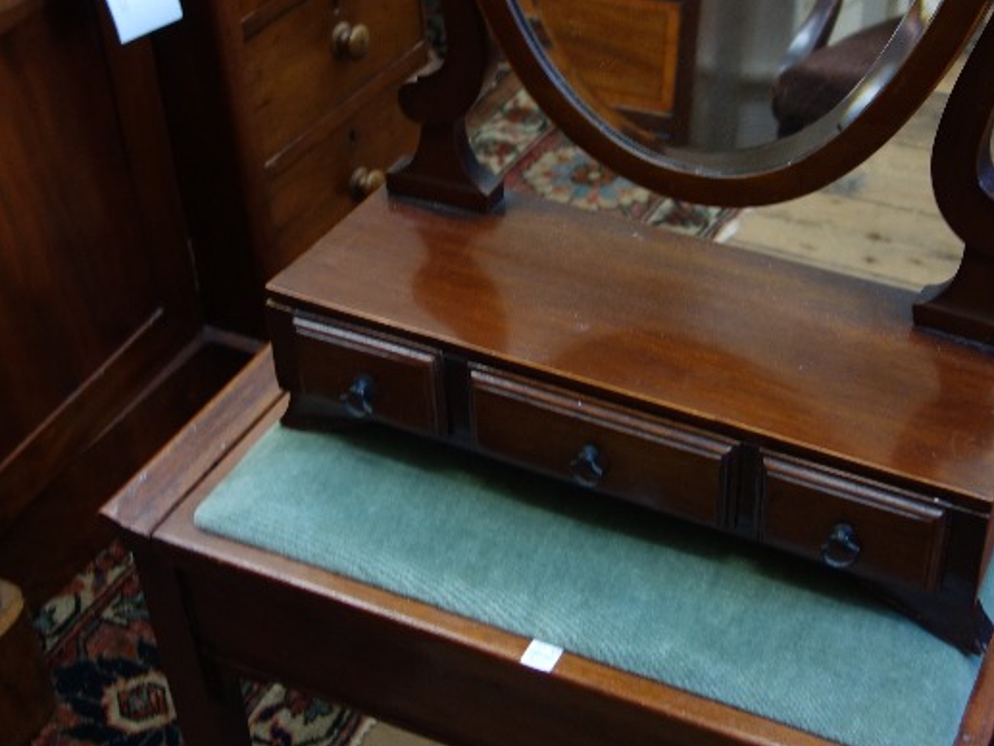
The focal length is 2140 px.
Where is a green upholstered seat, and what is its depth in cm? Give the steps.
Pixel: (620, 579)
Opposite edges: (227, 479), (975, 673)
Size in pixels = √((975 − 227)² + (673 − 479)²) = 773 px
Real size ≈ 43.2 cm
Depth = focal length × real size ÷ size in pixels = 2140 × 43.2 ÷ 773 = 119.6 cm
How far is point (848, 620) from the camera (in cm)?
116.8
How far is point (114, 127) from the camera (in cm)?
179.7
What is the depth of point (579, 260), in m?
1.29
